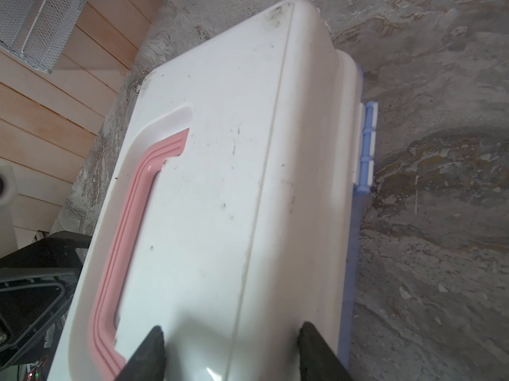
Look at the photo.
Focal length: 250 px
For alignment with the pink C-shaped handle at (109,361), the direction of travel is left.
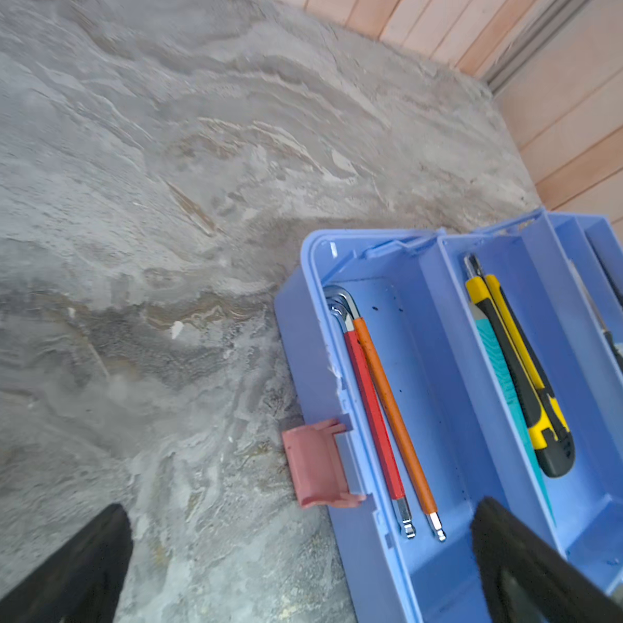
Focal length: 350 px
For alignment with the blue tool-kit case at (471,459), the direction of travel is right.
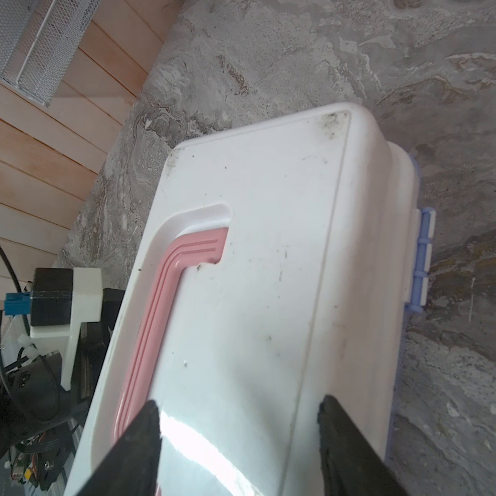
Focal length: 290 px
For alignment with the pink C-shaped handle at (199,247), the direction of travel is left.
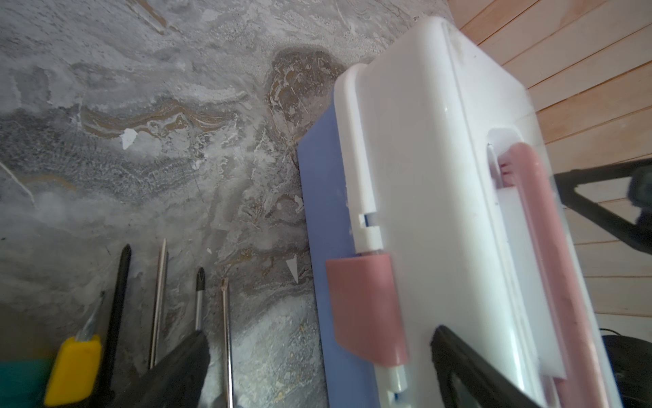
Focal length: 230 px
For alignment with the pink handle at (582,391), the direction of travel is right.
